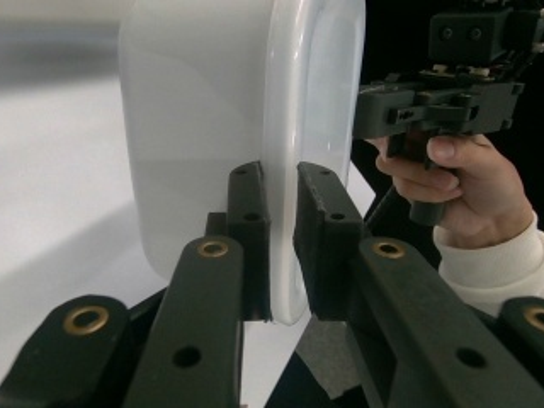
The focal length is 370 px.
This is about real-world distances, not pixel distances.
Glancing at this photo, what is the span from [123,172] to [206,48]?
0.164m

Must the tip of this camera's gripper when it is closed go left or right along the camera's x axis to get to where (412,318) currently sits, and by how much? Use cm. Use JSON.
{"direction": "right", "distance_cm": 2.1}

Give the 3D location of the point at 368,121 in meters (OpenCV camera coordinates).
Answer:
(0.049, -0.043, 0.193)

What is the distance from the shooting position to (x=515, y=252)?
29.8 cm

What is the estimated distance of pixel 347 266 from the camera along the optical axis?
0.082 metres

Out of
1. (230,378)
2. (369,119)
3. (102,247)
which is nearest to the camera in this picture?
(230,378)

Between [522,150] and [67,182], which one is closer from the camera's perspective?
[67,182]

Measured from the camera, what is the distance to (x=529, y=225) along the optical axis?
297 mm

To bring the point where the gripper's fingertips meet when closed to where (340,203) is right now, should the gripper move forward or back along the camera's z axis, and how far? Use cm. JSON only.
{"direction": "back", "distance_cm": 2.1}

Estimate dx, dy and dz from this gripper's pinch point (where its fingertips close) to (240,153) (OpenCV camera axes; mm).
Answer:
(-11, -13, 20)

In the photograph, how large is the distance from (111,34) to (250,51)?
0.261m

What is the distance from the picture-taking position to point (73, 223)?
0.214m

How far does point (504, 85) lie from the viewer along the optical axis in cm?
22.3

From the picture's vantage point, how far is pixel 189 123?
13.2cm

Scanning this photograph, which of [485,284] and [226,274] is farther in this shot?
[485,284]

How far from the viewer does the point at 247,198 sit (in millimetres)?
88

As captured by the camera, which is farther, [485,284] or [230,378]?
[485,284]

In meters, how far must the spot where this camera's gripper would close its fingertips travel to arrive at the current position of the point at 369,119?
0.106

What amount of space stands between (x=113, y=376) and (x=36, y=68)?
265 millimetres

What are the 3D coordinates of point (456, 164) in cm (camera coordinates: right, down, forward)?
(11.5, -2.5, 23.5)

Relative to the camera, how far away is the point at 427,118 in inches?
8.23

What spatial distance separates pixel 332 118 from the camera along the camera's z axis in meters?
0.180

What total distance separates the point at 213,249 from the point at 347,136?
137 millimetres

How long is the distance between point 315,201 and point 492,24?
0.213 metres

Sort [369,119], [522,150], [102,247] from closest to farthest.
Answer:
[369,119] → [102,247] → [522,150]

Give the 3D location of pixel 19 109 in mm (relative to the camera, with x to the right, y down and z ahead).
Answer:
(-157, -59, 221)
